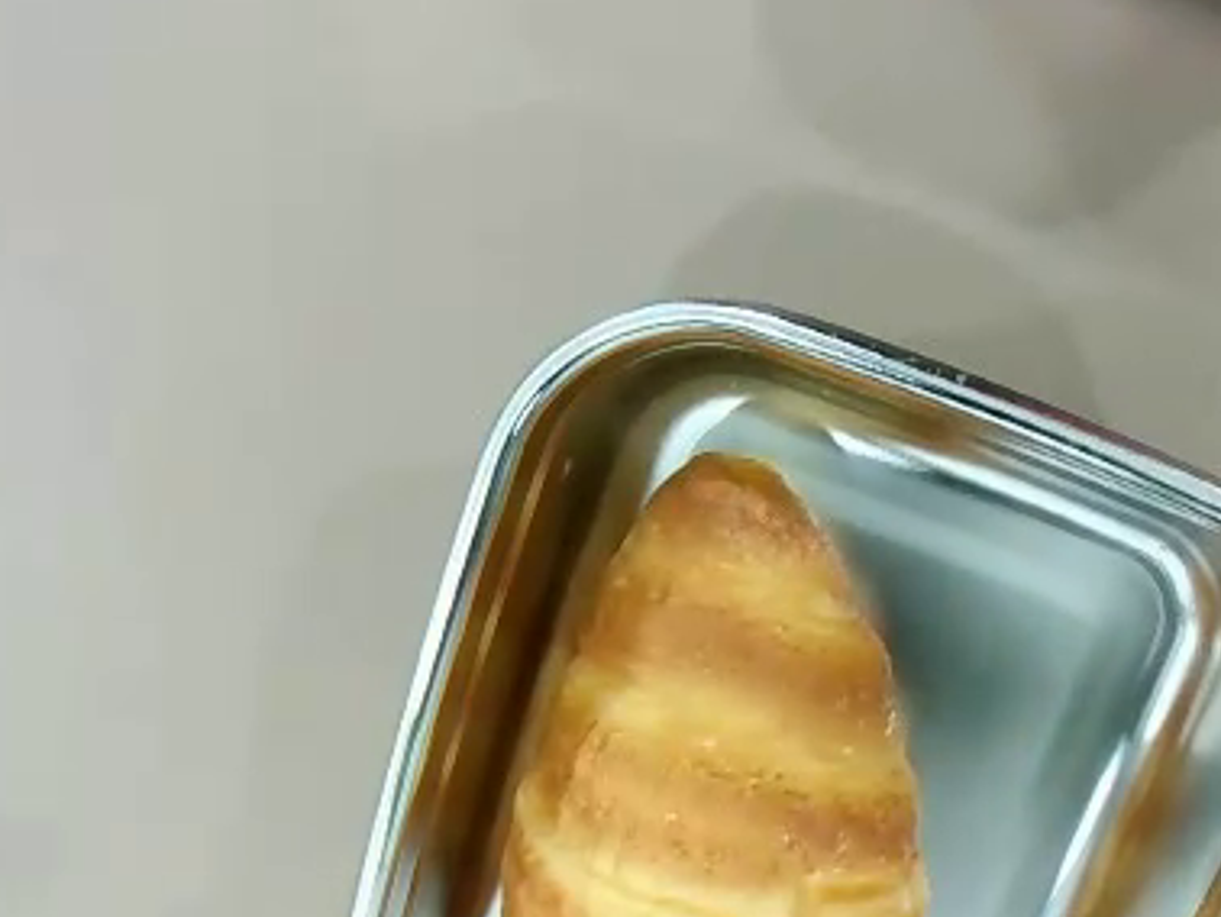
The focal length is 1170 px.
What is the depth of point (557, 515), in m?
0.182
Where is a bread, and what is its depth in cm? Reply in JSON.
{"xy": [715, 824], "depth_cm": 16.9}
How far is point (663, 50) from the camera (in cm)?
18.4
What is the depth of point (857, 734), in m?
0.177
